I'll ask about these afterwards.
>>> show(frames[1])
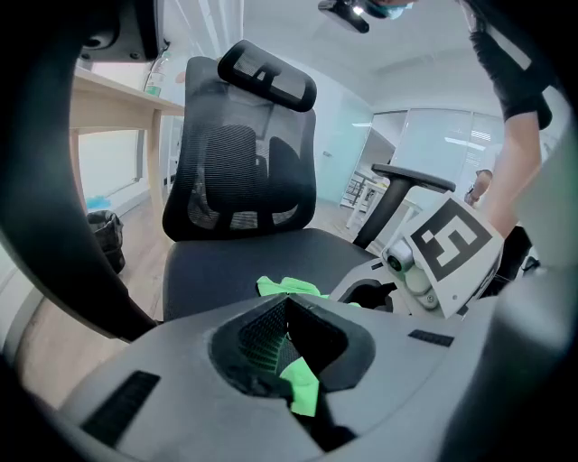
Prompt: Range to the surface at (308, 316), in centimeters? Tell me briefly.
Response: 8.0cm or so.

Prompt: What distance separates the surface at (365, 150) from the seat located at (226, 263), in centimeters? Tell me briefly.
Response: Estimated: 352.4cm.

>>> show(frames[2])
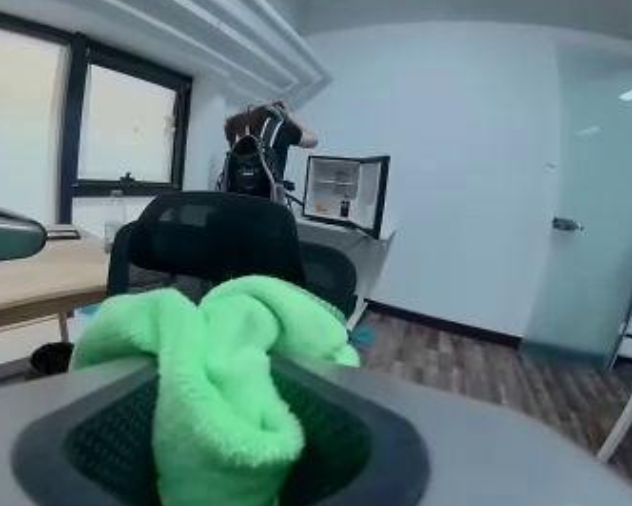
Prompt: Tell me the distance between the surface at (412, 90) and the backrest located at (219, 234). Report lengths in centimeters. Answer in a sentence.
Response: It's about 233.3cm.

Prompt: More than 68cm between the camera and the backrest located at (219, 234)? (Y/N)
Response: N

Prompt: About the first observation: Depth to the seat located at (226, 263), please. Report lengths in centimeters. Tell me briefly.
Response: 23.5cm.

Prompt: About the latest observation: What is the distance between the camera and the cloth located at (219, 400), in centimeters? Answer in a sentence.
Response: I'd estimate 8.9cm.

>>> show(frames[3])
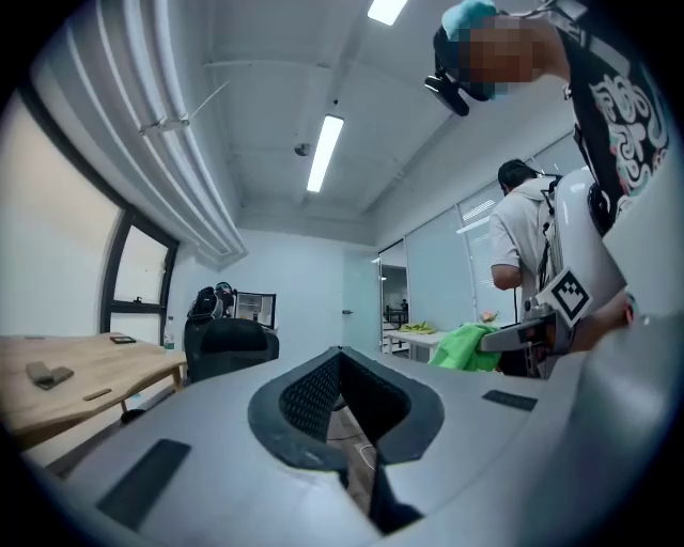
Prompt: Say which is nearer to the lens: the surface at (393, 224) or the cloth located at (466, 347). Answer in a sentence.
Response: Pretty sure it's the cloth located at (466, 347).

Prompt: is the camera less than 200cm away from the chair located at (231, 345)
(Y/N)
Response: Y

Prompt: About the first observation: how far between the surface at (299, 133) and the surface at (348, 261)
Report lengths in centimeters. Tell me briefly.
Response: Roughly 44.6cm.

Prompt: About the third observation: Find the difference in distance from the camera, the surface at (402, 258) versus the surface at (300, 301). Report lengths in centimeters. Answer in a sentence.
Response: It's 54.7cm farther away.

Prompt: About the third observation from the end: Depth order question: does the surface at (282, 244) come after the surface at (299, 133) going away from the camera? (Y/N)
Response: N

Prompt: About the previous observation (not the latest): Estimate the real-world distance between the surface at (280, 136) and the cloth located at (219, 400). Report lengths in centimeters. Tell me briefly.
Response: Estimated: 143.4cm.

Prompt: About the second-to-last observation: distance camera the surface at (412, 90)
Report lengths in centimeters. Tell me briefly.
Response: 218.5cm from the camera.

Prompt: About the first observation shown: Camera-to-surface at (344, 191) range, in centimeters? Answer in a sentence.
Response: It's 297.5cm away.

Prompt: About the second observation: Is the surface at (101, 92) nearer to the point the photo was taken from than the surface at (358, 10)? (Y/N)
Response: Y

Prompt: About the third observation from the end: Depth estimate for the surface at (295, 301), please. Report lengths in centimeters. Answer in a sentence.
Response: It's 9.3cm away.

